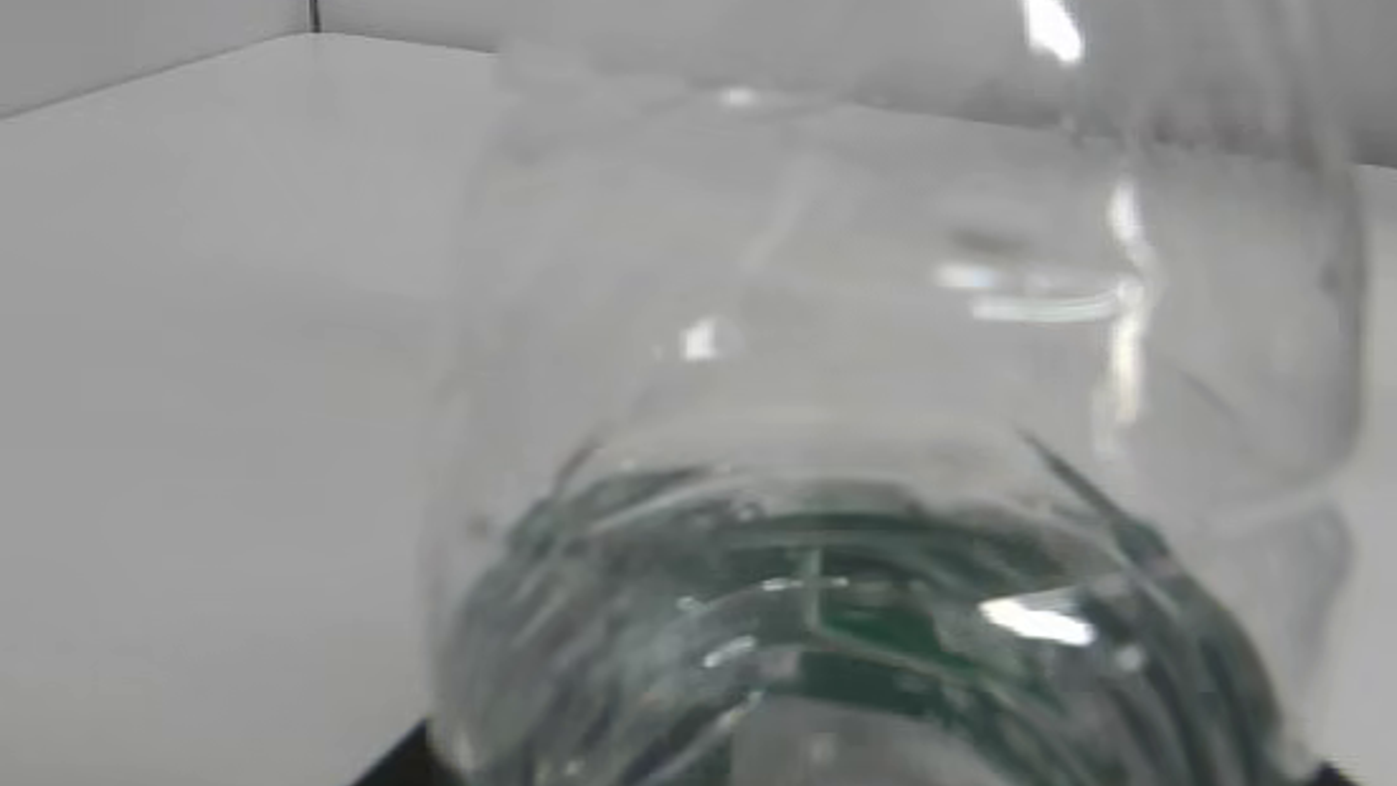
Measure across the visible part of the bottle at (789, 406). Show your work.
Actual size ≈ 23.2 cm
Edges: (444, 406), (1357, 406)
Size in pixels = 1357 − 444 = 913 px
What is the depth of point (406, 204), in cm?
41.7
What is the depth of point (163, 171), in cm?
42.5
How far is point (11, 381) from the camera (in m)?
0.289
